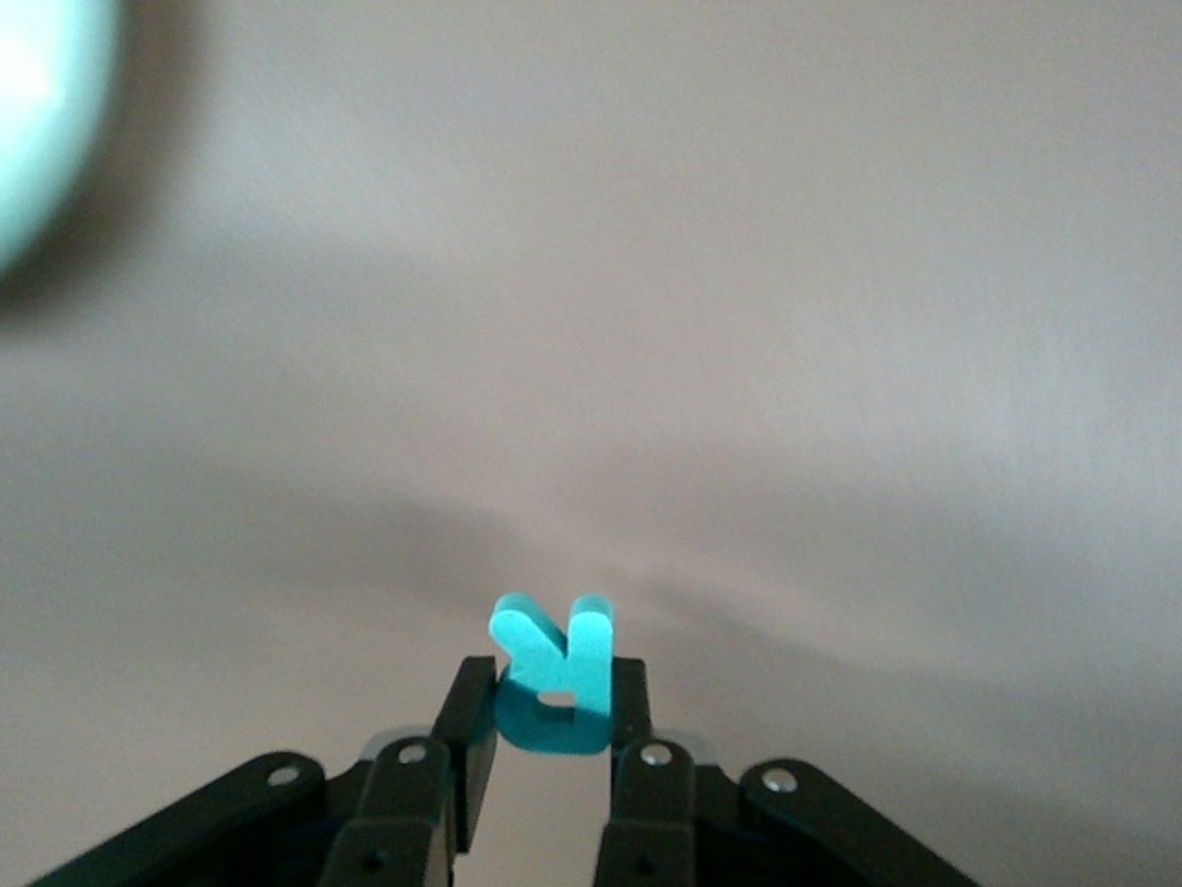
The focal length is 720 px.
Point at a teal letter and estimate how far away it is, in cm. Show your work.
Position in the image: (553, 677)
Edges: (551, 619), (551, 753)
Apparent size = 753 - 619 = 134 px
Real size: about 2.8 cm
Depth = focal length * real size / apparent size = 720 * 2.8 / 134 = 15.0 cm
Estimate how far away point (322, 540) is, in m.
0.227
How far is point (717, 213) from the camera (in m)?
0.210
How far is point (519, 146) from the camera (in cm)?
20.8
